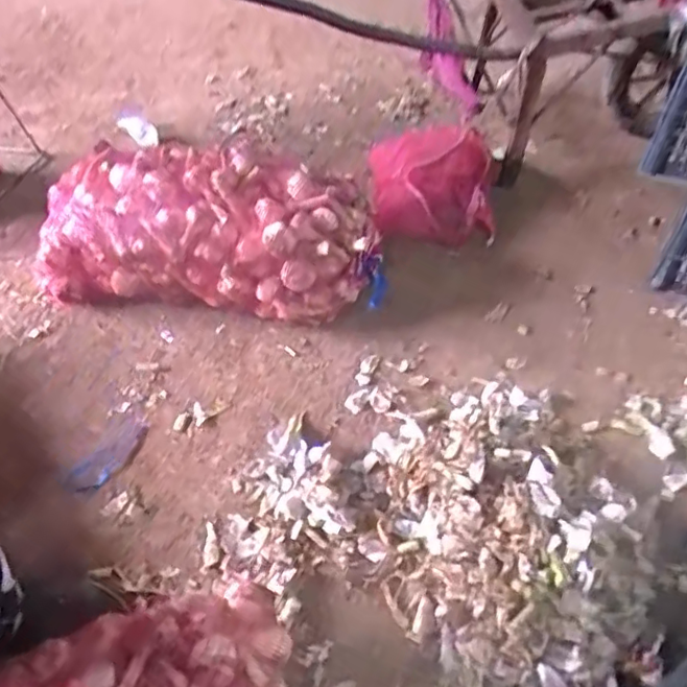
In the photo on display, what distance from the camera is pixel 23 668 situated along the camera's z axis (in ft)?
2.120

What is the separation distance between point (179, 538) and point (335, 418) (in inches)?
12.74

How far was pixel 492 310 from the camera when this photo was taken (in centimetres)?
130.0

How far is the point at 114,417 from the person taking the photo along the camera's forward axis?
1.037 meters

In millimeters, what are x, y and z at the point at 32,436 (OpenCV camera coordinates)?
(-512, 154, 1007)

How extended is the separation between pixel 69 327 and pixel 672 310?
116.3cm

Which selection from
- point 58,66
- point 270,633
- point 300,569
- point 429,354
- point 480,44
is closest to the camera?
point 270,633

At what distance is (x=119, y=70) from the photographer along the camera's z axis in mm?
1553

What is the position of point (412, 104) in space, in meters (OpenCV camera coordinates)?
(0.161, -0.553, 1.416)

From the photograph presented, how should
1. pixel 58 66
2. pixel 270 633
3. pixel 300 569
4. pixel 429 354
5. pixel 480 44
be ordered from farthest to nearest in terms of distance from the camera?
pixel 58 66 > pixel 429 354 > pixel 480 44 > pixel 300 569 > pixel 270 633

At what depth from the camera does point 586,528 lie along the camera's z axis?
0.838m

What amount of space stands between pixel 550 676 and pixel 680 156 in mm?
902

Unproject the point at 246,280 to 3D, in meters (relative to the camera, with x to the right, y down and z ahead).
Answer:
(-0.167, -0.109, 1.054)

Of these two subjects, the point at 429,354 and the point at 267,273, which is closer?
the point at 267,273

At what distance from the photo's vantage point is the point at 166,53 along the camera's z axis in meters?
1.604

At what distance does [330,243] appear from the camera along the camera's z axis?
1.031 m

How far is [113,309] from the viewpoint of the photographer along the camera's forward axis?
1.148 metres

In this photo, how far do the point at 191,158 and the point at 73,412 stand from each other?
0.473 m

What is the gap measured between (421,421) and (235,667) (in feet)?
1.708

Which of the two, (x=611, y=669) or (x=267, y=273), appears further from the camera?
(x=267, y=273)

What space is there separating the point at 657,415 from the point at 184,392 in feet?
2.754

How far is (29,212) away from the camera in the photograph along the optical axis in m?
1.308
